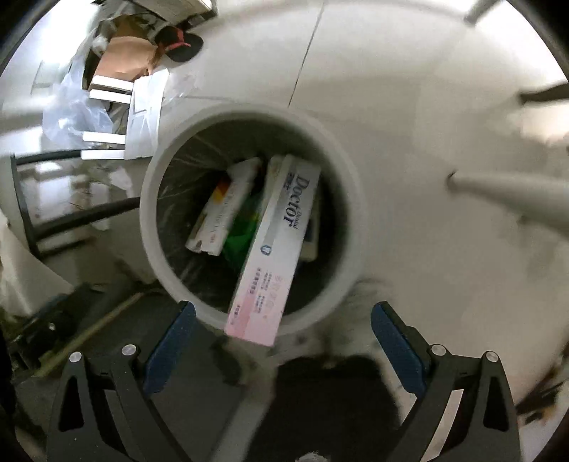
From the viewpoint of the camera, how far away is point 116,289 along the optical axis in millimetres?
469

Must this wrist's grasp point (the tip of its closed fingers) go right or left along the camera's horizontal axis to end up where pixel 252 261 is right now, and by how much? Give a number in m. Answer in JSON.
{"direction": "left", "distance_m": 0.024}

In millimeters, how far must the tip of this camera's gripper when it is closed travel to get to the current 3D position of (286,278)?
42

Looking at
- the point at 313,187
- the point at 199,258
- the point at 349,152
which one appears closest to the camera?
the point at 313,187

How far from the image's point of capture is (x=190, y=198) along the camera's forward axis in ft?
0.841

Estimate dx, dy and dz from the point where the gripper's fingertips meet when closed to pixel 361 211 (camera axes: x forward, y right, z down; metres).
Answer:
(0.026, 0.057, -0.059)

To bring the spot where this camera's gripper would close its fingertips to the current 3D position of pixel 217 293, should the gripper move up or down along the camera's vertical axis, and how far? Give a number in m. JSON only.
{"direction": "down", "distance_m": 0.027}

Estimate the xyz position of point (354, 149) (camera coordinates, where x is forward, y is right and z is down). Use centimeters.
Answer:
(35.9, 13.0, -16.6)

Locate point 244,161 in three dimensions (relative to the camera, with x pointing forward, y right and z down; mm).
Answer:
(263, -48, -101)

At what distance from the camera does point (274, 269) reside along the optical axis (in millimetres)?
171

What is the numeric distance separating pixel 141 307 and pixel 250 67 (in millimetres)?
644

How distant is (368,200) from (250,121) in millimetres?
281

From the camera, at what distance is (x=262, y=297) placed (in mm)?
163

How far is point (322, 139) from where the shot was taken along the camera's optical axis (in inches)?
5.59

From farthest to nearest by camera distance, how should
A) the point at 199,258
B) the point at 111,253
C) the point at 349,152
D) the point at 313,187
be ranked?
the point at 111,253
the point at 349,152
the point at 199,258
the point at 313,187

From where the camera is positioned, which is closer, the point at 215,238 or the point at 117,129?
the point at 215,238

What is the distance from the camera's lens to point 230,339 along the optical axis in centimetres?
55.5

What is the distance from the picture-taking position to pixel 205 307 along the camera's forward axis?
23.7 cm

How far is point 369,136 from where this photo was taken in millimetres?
345

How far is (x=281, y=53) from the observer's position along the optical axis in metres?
0.328

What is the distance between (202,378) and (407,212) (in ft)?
1.998

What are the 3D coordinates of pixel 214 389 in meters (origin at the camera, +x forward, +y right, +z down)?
(0.457, -0.178, 0.384)

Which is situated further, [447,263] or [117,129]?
[117,129]

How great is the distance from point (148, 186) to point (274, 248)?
14.8cm

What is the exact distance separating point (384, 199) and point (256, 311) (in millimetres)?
323

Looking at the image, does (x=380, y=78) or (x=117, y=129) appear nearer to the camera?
(x=380, y=78)

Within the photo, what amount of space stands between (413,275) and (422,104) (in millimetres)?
346
